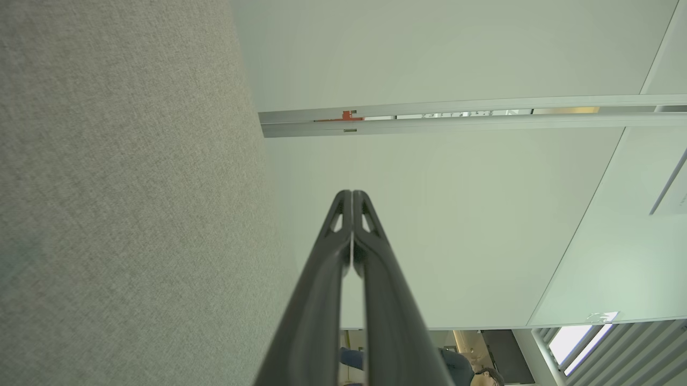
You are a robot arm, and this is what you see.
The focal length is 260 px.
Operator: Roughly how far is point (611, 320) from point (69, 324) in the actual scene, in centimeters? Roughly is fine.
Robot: ~171 centimeters
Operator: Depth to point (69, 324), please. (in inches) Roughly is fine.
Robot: ~5 inches
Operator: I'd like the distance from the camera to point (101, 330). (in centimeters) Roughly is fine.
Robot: ~14 centimeters
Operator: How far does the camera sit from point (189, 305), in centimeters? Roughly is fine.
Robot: ~21 centimeters
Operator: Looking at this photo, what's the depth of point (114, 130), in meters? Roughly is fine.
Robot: ~0.15 meters
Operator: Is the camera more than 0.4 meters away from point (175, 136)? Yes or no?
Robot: no
